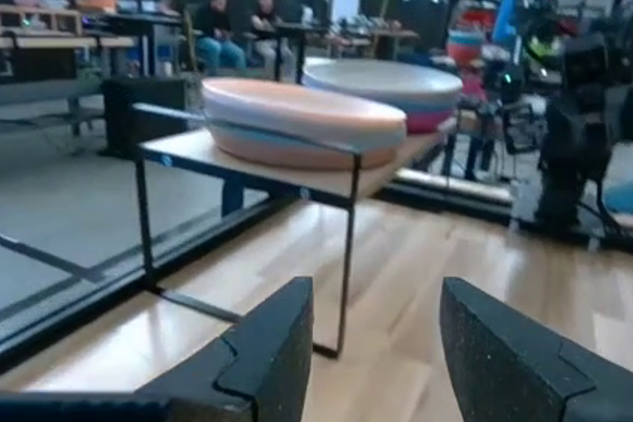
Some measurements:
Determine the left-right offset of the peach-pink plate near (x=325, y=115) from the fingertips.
Left 0.9 inches
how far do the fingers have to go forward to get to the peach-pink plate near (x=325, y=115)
Around 10.7 inches
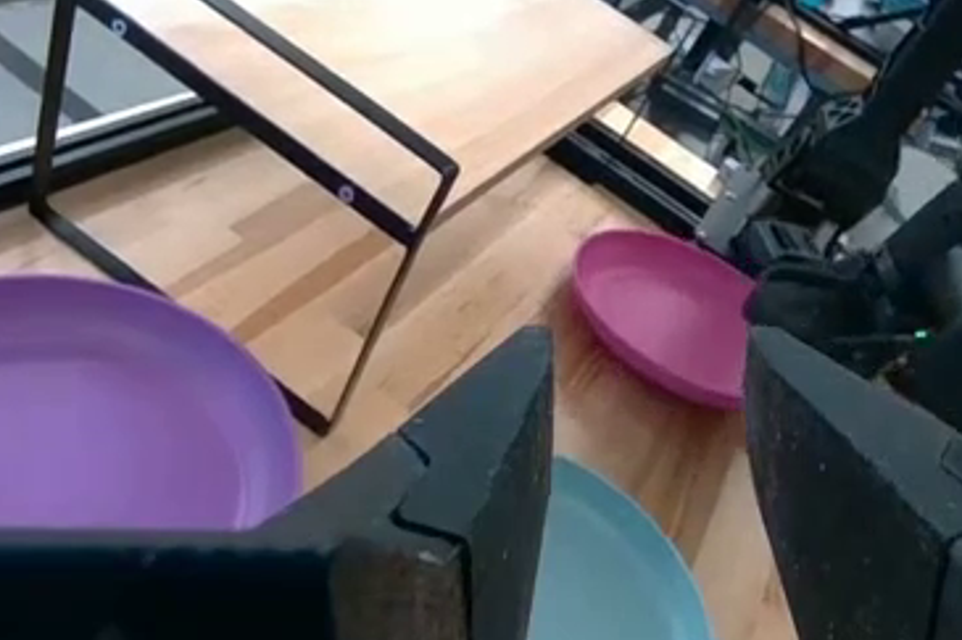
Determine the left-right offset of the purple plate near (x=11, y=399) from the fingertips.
Left 10.1 inches
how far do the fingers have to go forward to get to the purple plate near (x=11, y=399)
Around 8.6 inches
